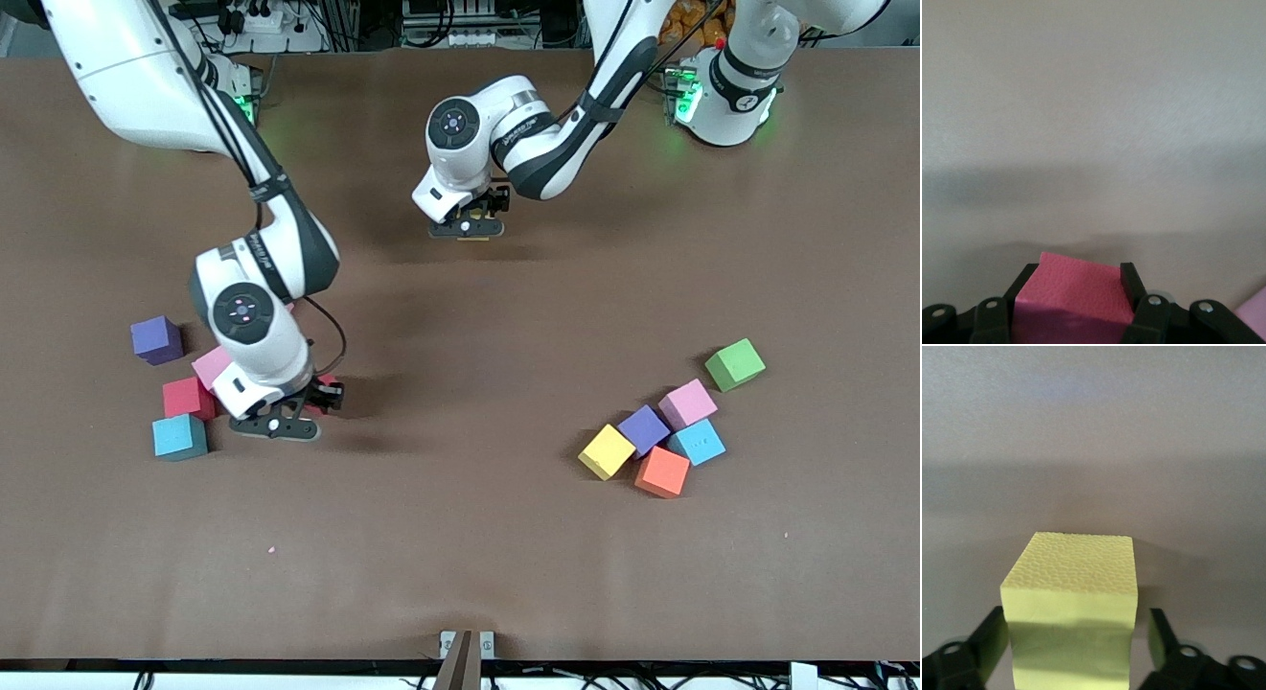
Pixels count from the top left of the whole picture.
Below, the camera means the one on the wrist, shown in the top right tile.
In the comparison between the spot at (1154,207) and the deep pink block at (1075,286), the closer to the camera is the deep pink block at (1075,286).
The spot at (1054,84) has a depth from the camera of 21.2 cm.
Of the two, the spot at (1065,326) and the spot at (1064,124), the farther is the spot at (1064,124).
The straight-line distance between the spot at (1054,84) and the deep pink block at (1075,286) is 14.7 cm.
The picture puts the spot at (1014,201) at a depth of 21.6 cm.
